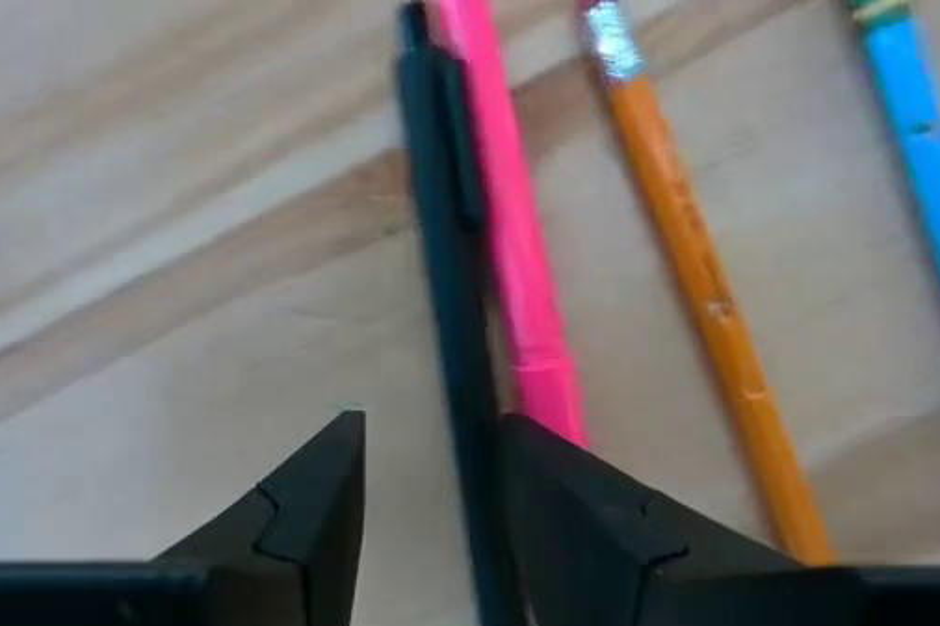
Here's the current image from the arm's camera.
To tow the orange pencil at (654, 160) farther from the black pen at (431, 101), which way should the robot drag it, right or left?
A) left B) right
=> B)
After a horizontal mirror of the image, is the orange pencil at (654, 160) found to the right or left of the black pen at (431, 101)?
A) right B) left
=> B)
